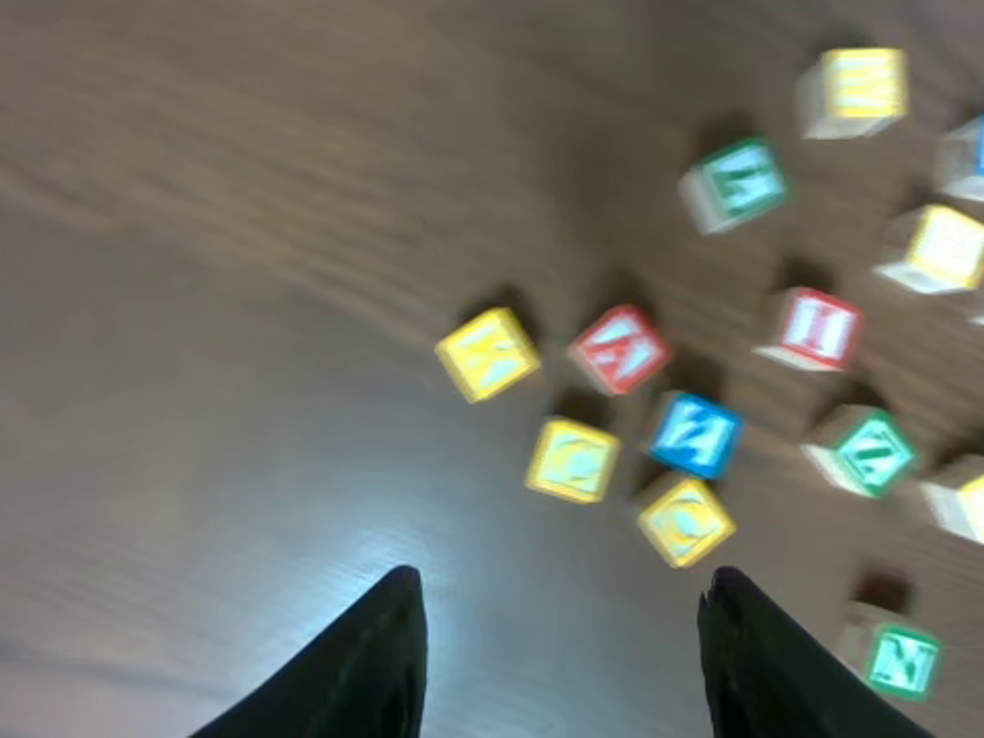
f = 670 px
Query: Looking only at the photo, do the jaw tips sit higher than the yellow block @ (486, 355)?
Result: No.
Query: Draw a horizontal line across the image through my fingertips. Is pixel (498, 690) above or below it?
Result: In the image, pixel (498, 690) is below the fingertips.
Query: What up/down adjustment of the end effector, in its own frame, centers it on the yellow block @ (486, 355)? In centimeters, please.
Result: You'd move 4.8 cm down.
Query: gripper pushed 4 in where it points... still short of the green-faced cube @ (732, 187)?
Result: yes
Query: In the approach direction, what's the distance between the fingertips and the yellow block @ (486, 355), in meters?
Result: The yellow block @ (486, 355): 0.188 m.
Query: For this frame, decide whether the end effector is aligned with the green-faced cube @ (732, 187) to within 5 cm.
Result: no
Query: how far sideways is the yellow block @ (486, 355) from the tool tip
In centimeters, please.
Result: Just about 3.0 cm left.
